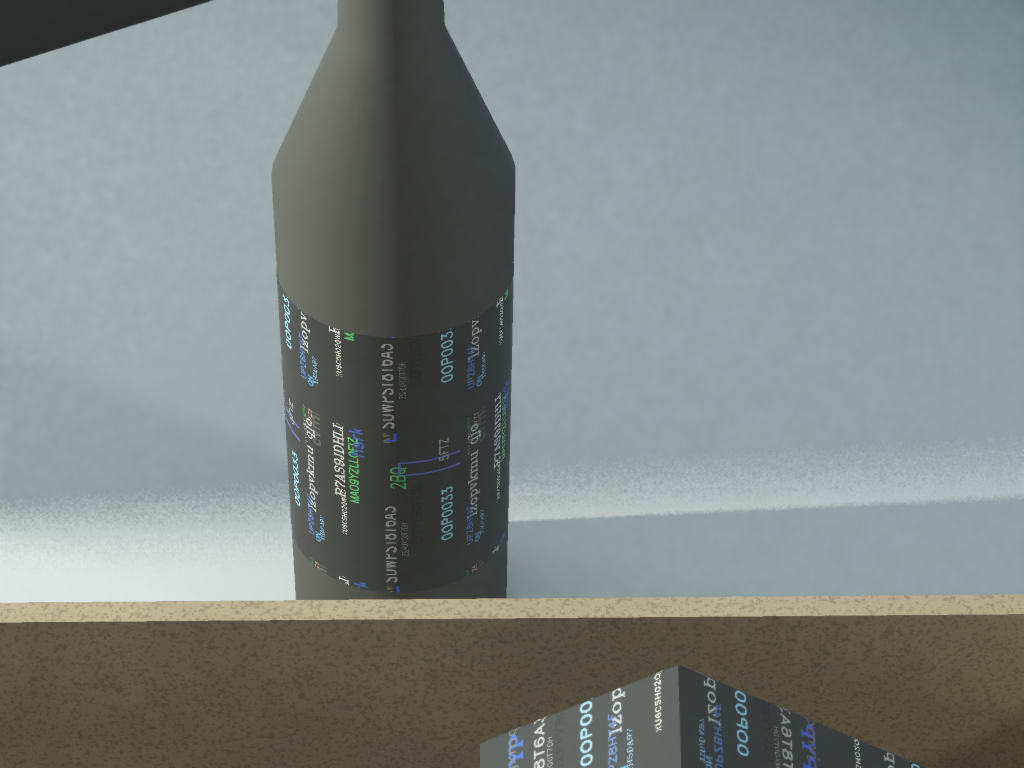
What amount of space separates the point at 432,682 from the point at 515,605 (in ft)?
0.106

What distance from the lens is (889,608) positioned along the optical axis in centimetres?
61.4

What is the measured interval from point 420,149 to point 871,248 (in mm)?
372

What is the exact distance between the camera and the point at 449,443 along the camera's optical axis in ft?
2.504

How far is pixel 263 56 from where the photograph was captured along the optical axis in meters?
1.138

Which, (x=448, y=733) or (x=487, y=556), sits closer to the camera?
(x=448, y=733)

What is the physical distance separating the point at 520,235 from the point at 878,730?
0.430 m

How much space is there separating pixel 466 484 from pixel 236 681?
17.5 cm

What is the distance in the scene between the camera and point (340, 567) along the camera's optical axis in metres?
0.799

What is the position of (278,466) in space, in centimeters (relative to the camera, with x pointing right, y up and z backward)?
(-9.0, -3.2, -90.9)

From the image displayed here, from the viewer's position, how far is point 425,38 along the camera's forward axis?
69.2 cm

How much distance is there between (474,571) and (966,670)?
0.741 feet

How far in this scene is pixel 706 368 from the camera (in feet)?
3.147

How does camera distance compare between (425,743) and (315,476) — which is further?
(315,476)

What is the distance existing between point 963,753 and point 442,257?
0.695ft

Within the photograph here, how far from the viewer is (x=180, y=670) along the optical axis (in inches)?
24.31

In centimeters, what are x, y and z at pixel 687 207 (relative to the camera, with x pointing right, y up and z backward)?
(7.8, 7.8, -104.7)

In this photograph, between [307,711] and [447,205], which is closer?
[307,711]

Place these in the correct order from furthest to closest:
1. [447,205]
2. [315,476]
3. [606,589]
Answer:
[606,589] → [315,476] → [447,205]

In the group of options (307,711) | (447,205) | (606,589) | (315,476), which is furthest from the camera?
(606,589)

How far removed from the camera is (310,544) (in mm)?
805

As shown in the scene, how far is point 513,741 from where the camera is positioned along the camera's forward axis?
1.722 feet

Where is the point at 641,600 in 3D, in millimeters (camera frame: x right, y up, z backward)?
(34, -56, -614)
